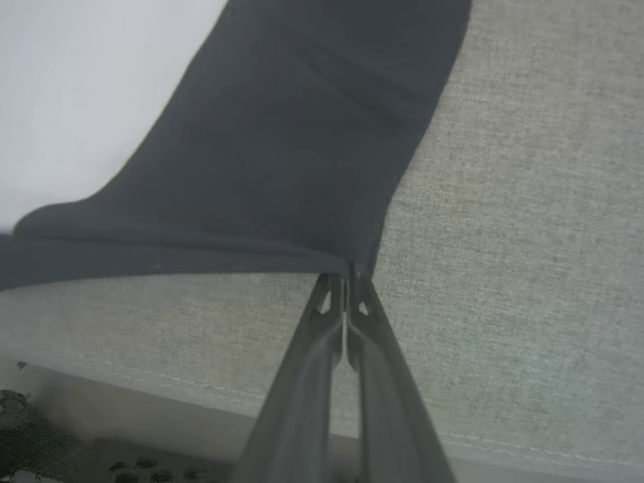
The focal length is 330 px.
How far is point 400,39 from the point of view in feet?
0.36

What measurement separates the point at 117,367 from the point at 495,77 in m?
0.19

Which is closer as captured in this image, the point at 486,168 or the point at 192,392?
the point at 486,168

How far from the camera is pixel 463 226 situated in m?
0.11

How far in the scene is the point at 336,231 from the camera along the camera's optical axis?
0.12 m

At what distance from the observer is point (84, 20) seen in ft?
0.41

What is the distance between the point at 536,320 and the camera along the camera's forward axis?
112mm

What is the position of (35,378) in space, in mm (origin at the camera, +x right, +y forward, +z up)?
(-132, 152, -63)

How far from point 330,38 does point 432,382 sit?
0.417ft

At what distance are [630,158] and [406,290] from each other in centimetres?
8.7

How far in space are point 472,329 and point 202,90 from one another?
12.8 centimetres

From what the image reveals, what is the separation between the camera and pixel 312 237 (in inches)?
4.70

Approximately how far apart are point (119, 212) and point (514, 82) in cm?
15.0

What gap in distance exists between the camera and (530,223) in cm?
11.0

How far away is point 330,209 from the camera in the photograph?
4.60 inches

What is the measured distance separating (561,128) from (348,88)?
7.3 centimetres

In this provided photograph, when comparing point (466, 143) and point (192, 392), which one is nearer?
point (466, 143)

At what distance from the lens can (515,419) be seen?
11.7 centimetres

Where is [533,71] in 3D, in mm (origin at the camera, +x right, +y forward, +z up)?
(72, 108, 58)

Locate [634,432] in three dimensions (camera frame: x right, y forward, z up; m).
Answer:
(0.111, 0.110, -0.068)

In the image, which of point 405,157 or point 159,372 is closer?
point 405,157
